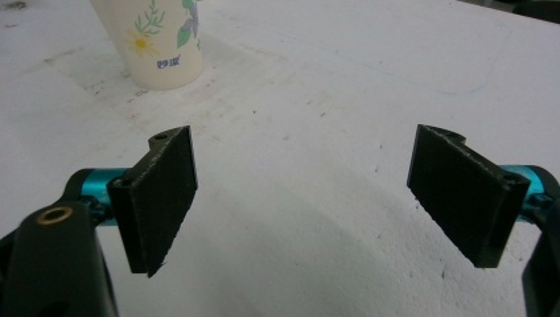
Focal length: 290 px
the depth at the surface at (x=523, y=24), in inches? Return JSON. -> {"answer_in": 11.6}
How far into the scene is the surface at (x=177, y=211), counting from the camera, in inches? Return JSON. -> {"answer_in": 3.4}
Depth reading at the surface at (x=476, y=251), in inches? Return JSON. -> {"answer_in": 3.0}
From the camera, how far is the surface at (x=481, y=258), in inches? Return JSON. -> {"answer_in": 2.9}
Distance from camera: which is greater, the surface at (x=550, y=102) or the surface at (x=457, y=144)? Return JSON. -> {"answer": "surface at (x=550, y=102)"}
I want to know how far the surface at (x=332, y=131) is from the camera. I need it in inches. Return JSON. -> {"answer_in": 7.1}
